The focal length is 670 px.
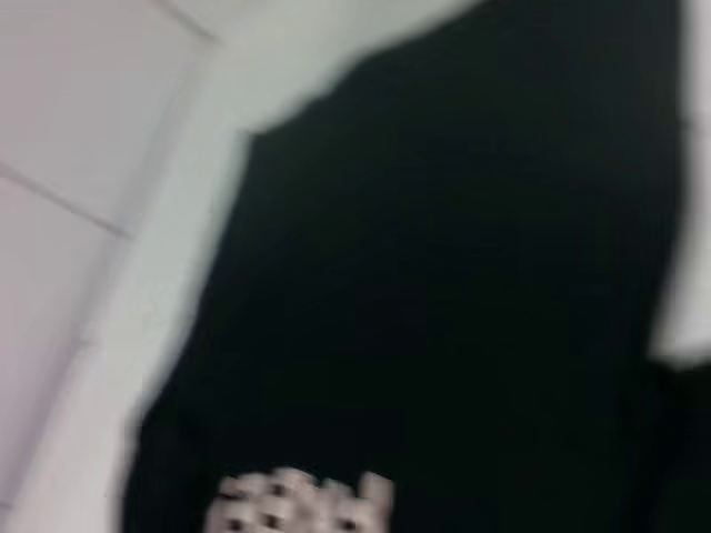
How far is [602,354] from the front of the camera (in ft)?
1.12

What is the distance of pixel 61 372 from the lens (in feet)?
2.79

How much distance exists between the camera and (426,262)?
467mm

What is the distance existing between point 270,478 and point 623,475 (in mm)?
256

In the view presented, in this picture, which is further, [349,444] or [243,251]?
[243,251]

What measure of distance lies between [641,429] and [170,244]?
0.61m

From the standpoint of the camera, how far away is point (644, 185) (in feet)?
1.21

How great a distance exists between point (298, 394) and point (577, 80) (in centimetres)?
29.3

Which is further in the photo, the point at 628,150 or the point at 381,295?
the point at 381,295

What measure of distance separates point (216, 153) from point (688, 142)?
592 mm

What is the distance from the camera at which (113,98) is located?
1066 millimetres

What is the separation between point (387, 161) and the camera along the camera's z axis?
21.98 inches

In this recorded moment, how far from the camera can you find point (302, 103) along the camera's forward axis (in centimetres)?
72.3

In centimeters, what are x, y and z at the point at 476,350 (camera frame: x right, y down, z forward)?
(6.8, 4.9, 40.1)

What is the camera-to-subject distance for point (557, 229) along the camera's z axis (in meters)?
0.40

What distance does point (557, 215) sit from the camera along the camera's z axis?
1.324 ft

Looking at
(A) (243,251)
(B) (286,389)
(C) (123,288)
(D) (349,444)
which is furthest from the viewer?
(C) (123,288)

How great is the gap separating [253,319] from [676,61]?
0.38m

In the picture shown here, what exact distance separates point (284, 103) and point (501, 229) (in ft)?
1.33

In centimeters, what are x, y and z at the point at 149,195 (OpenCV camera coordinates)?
(-29.2, -9.9, 93.0)

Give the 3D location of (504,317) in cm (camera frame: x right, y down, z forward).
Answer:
(8.4, 2.9, 39.7)

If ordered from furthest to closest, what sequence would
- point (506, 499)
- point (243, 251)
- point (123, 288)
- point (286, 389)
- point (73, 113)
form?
point (73, 113) → point (123, 288) → point (243, 251) → point (286, 389) → point (506, 499)
